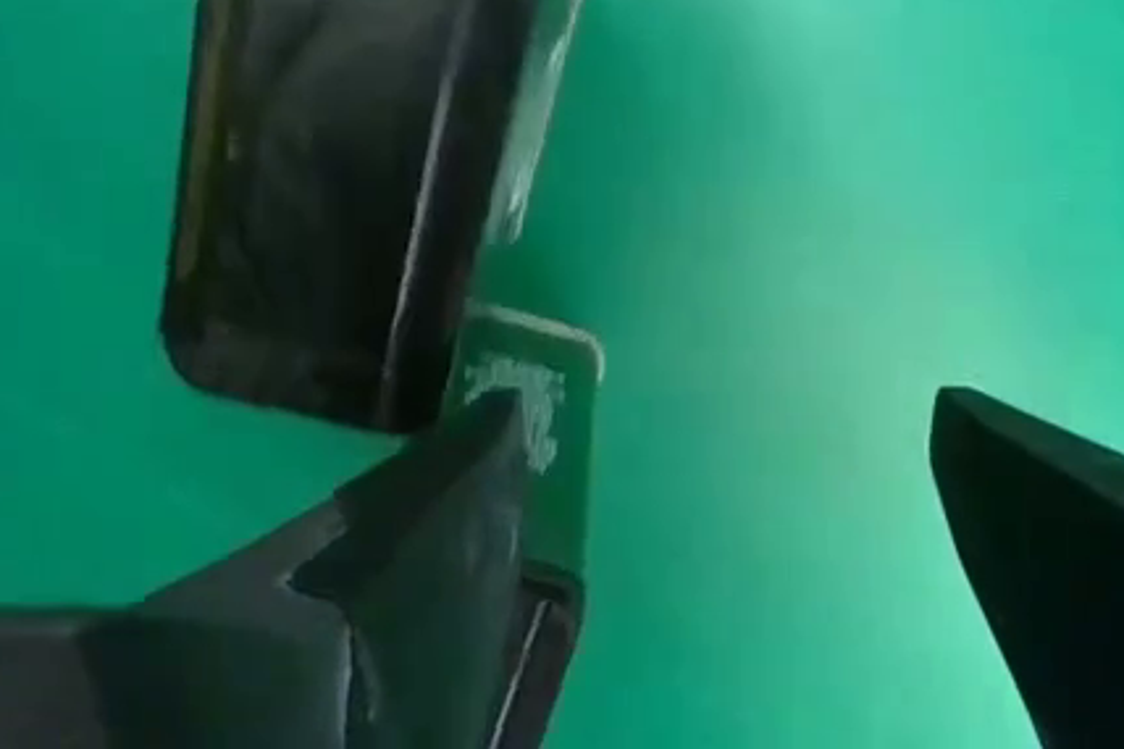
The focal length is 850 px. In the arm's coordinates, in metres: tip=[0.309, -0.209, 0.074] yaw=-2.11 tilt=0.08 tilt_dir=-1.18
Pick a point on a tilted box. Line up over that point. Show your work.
Tilted box: at (363, 143)
Going straight down, the gripper lands at: (691, 264)
Gap right in the image ≈ -0.042 m
Gap up in the image ≈ 0.038 m
Image right, in the arm's axes = (cos(yaw), sin(yaw)) = (cos(-2.11), sin(-2.11)) = (-0.513, -0.858)
Image up, in the arm's axes = (-sin(yaw), cos(yaw)) = (0.858, -0.513)
Move = gap right × image right + gap up × image up = -0.042 × (-0.513, -0.858) + 0.038 × (0.858, -0.513) = (0.054, 0.017) m
Target = tip + move = (0.309, -0.209) + (0.054, 0.017) = (0.363, -0.192) m
Distance to move = √(0.054² + 0.017²) = 0.057 m
Already lined up (within 0.02 m)? 0.057 ≥ 0.02, so no
